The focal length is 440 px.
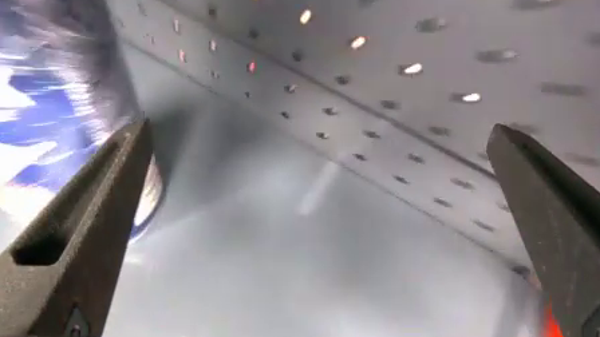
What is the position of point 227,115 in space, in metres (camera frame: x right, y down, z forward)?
(-0.048, -0.035, 0.285)

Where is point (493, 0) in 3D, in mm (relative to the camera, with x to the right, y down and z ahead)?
(68, -59, 152)

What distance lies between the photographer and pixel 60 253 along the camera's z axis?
8.1 centimetres

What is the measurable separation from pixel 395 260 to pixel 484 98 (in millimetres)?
107

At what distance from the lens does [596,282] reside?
0.258 ft

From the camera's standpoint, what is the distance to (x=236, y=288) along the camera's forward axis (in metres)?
0.235

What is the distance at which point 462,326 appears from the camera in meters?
0.237

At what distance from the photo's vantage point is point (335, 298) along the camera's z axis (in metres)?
0.237

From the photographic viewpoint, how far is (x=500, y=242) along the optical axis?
0.250m

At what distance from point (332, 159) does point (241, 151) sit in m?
0.057

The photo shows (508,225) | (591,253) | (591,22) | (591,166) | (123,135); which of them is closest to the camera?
(591,253)

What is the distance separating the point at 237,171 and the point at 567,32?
18.2cm

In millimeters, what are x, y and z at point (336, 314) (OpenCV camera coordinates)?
(19, 77, 233)

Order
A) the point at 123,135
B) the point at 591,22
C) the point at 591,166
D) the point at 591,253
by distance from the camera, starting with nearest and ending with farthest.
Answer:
the point at 591,253 → the point at 123,135 → the point at 591,22 → the point at 591,166

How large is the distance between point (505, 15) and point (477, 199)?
0.111 metres

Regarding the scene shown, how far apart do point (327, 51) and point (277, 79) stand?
45 millimetres

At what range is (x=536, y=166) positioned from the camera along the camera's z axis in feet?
0.325

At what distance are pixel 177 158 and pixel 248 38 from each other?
3.46 inches

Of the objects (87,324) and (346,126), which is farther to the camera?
(346,126)

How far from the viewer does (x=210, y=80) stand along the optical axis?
11.12 inches

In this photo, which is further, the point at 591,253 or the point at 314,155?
the point at 314,155

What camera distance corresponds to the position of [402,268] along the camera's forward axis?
0.249 m

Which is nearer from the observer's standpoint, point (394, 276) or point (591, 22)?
point (591, 22)
